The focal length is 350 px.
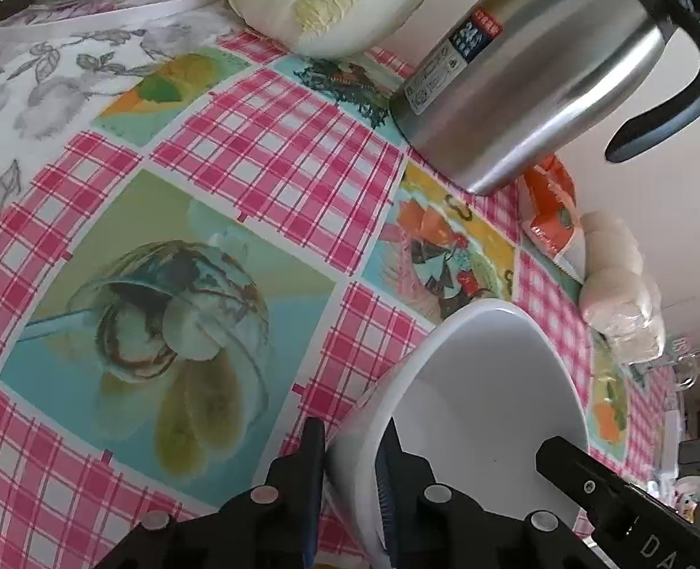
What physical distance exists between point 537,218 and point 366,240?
165mm

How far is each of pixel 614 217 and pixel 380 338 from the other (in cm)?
32.3

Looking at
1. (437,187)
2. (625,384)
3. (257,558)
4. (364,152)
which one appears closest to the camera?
(257,558)

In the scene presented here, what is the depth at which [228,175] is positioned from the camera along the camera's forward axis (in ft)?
0.545

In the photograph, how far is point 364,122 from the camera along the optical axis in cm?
24.0

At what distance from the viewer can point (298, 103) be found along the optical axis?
8.40 inches

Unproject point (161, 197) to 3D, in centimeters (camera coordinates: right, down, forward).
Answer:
(-8.7, -4.3, 14.4)

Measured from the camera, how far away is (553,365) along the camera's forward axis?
124 mm

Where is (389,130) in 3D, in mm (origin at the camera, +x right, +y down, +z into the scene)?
(31, -121, 254)

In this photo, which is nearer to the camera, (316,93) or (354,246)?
(354,246)

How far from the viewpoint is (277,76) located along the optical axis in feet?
0.713

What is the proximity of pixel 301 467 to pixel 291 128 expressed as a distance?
0.187 m

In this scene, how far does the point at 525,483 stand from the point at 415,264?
131 mm

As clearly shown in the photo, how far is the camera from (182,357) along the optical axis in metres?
0.124

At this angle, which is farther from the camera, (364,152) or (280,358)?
(364,152)

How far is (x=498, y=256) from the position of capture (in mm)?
252

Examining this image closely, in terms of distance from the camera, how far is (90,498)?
84 mm

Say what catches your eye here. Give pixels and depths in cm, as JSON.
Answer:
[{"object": "steel thermos jug", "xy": [536, 69], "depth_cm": 17.5}, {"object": "white square bowl", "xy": [484, 402], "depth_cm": 14.1}]
